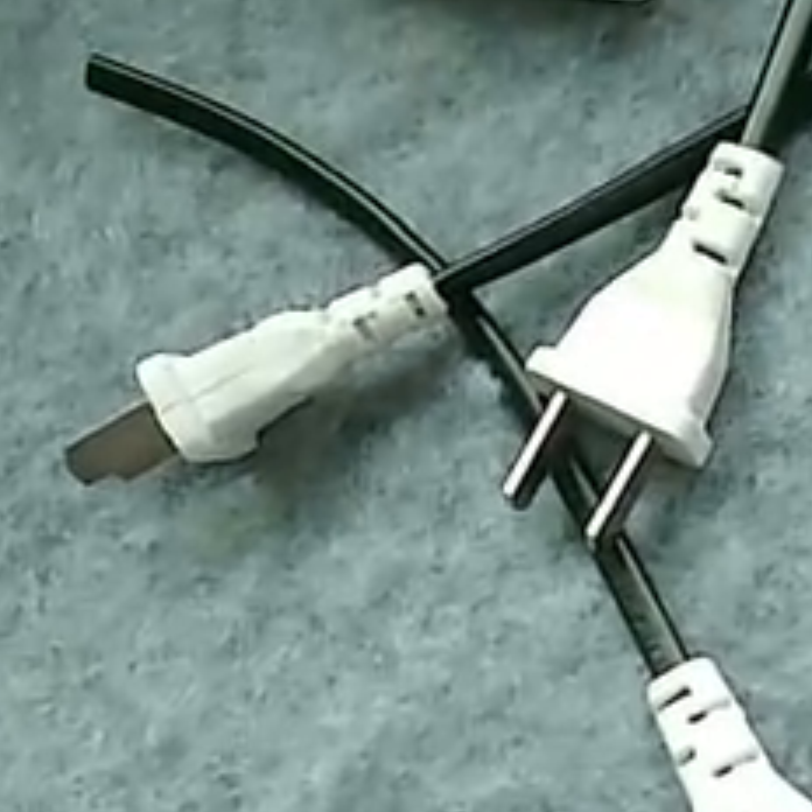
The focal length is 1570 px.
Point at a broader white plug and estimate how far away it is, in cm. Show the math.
Location: (208, 407)
Endpoints: (66, 453), (433, 324)
Span in the image = √((433 - 66)² + (453 - 324)²) = 389 px
Real span ≈ 5.0 cm
Distance from the camera = focal length · real span / span in the image = 1570 · 5.0 / 389 = 20.2 cm
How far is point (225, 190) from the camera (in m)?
0.23
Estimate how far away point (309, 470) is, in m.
0.21
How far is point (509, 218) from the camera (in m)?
0.21
